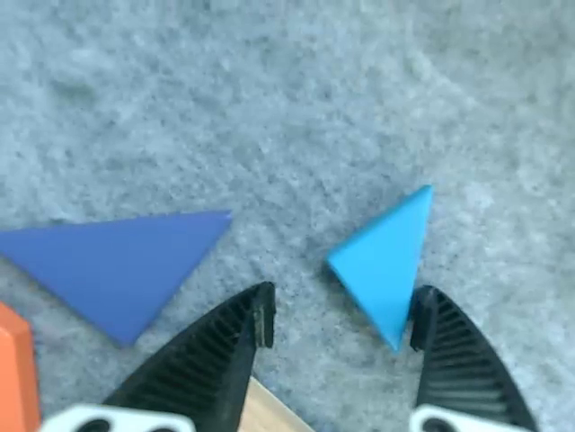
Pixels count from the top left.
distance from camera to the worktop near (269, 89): 10.9 cm
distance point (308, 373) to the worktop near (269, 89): 8.1 cm
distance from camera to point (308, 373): 11.9 cm
